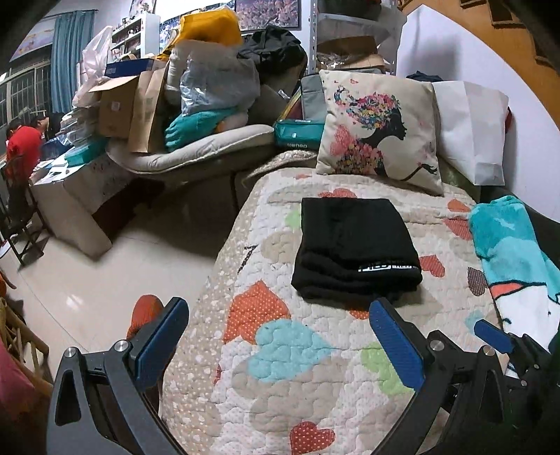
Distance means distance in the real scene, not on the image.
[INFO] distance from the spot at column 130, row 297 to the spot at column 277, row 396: 74 centimetres.
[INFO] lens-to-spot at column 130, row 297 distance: 66 centimetres.
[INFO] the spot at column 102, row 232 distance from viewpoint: 82 centimetres.
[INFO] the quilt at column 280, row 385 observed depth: 19 centimetres.
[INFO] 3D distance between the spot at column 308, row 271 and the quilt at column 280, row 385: 15 centimetres.
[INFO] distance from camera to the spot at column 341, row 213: 35 centimetres.
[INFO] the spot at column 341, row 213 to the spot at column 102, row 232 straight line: 111 centimetres.
